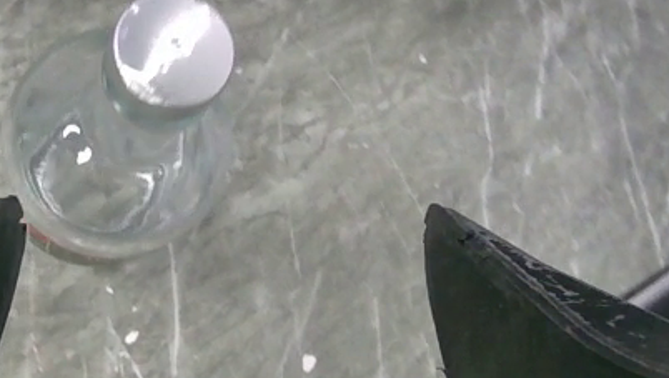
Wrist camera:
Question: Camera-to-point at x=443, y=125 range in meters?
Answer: The distance between the lens and the point at x=443, y=125 is 0.503 metres.

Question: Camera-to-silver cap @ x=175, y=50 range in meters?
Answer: The distance between the lens and the silver cap @ x=175, y=50 is 0.181 metres.

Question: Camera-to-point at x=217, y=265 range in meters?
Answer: The distance between the lens and the point at x=217, y=265 is 0.423 metres.

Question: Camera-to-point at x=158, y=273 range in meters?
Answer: The distance between the lens and the point at x=158, y=273 is 0.408 metres.

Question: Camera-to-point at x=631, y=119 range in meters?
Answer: The distance between the lens and the point at x=631, y=119 is 0.574 metres.

